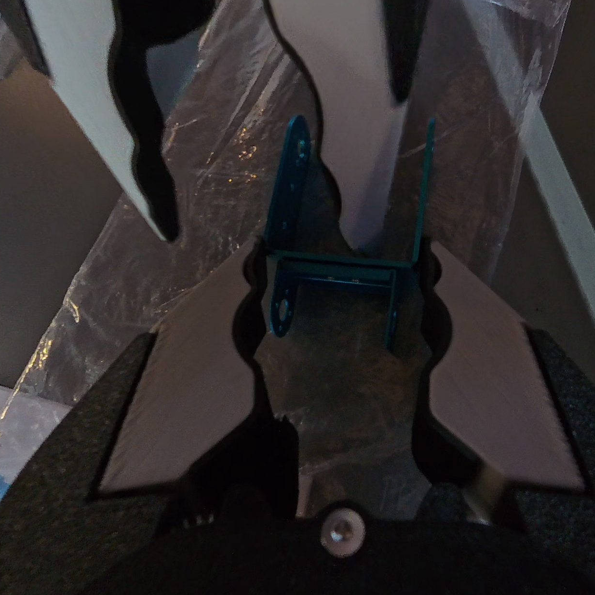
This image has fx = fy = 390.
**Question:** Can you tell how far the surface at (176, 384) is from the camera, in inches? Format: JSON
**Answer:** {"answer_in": 3.2}

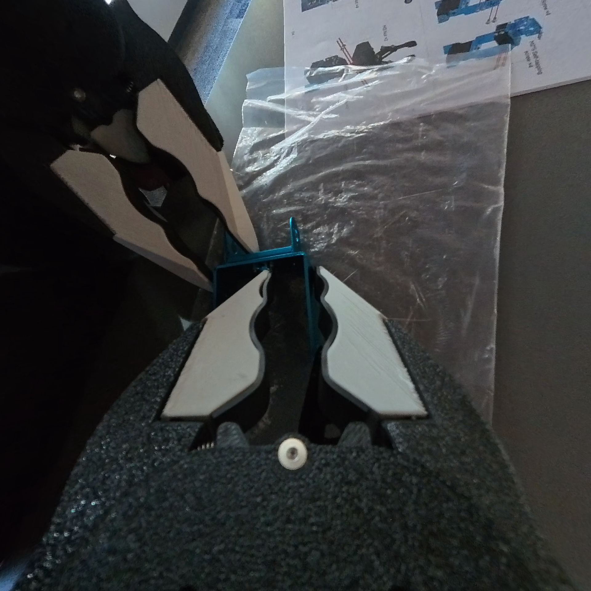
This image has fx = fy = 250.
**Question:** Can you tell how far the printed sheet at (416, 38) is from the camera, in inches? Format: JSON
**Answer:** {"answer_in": 6.8}

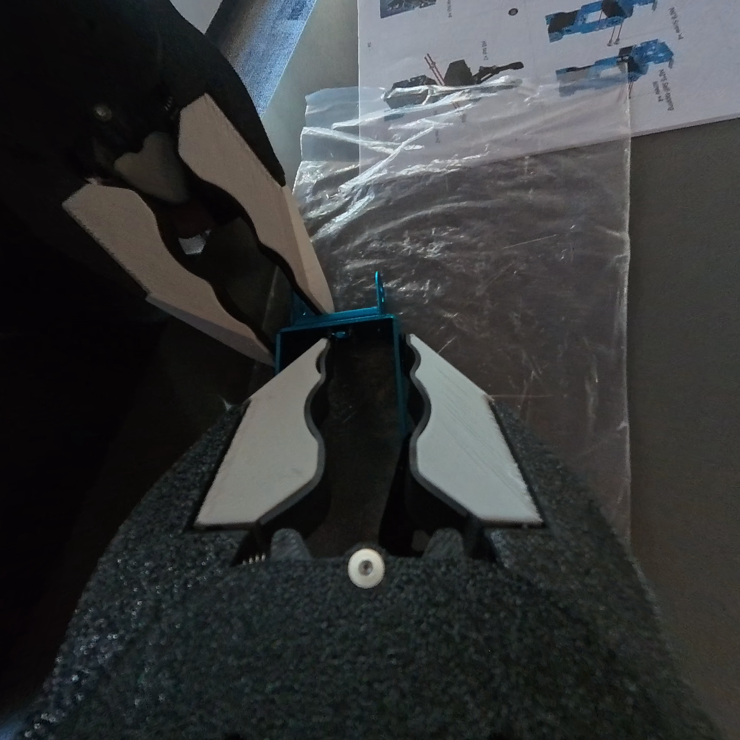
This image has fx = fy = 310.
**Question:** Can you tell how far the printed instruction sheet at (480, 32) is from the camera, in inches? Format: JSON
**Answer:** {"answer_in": 7.3}

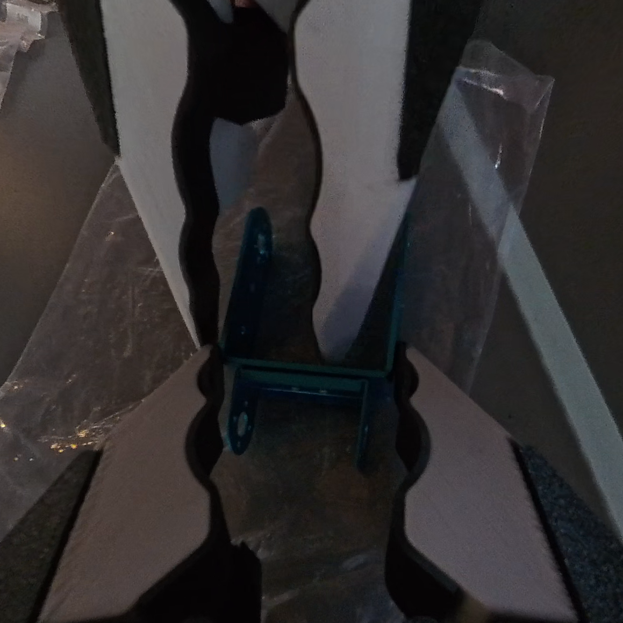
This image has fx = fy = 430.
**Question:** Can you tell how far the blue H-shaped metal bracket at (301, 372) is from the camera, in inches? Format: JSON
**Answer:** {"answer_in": 5.3}

